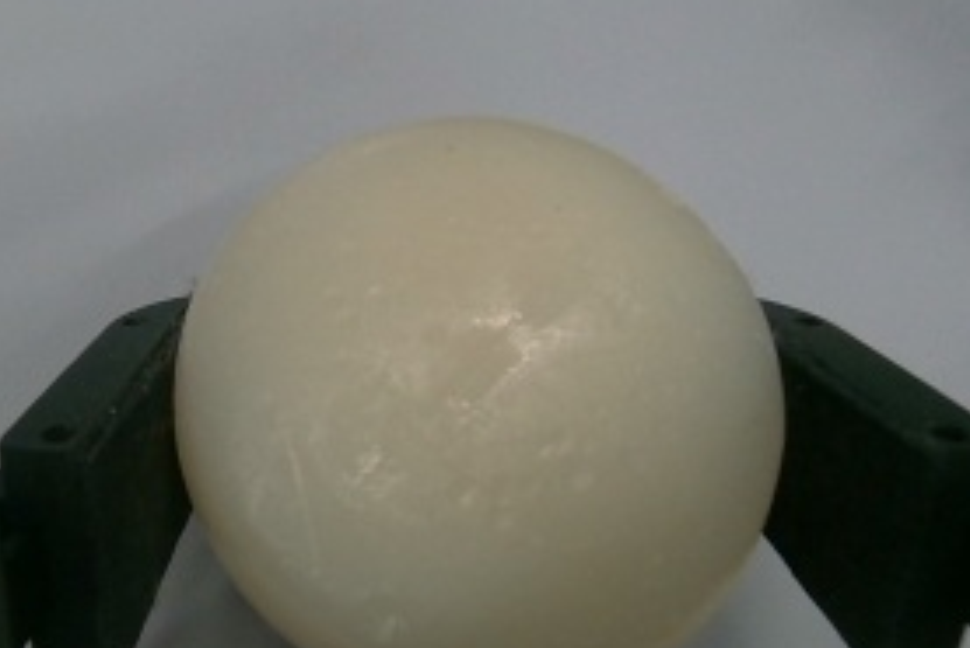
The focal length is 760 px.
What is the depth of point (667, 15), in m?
0.159
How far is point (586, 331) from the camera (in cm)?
7.1
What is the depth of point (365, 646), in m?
0.066
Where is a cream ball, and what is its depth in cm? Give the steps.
Pixel: (477, 380)
Endpoints: (265, 200), (693, 629)
Apparent size = √((693 - 265)² + (629 - 200)²) = 606 px
Actual size ≈ 6.0 cm
Distance from the camera = focal length · actual size / apparent size = 760 · 6.0 / 606 = 7.5 cm
